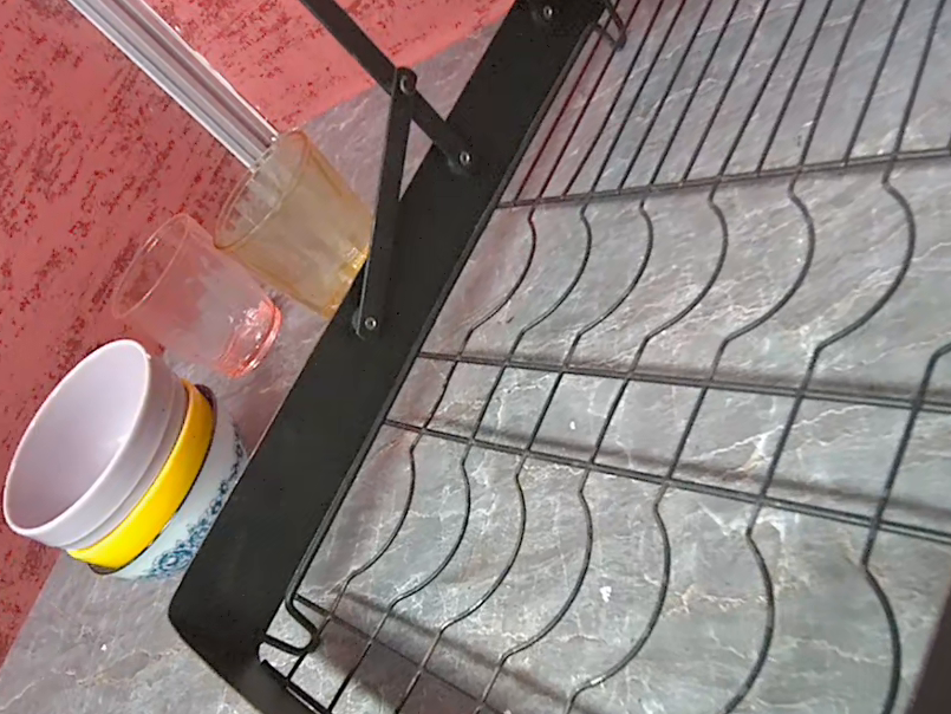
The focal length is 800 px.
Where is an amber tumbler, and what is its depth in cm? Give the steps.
Position in the image: (297, 228)
Endpoints: (264, 284), (340, 174)
Size in the image = sqrt((340 - 264)^2 + (284 - 174)^2) = 134 px
Real size: about 7.5 cm
Distance = focal length * real size / size in the image = 800 * 7.5 / 134 = 44.8 cm
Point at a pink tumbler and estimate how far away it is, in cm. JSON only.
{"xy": [202, 296], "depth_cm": 54.0}
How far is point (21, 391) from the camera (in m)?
0.69
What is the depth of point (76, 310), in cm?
72.5
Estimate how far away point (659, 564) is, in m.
0.28
